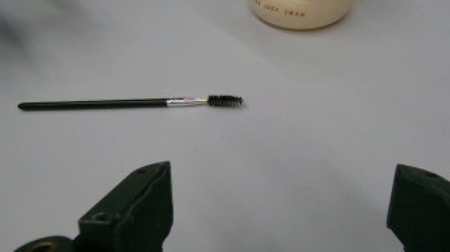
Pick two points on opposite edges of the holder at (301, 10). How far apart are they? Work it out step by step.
Actual span ~ 8.6 cm
Opposite edges: (253, 12), (348, 12)
Apparent span = 348 - 253 = 95 px
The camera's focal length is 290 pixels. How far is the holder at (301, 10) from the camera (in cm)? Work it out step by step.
Depth = focal length * actual span / apparent span = 290 * 8.6 / 95 = 26.3 cm
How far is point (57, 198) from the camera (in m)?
0.18
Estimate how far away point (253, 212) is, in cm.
16.6
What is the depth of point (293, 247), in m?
0.15
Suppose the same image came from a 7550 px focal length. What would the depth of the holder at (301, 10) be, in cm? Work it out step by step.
Depth = focal length * actual span / apparent span = 7550 * 8.6 / 95 = 683.5 cm
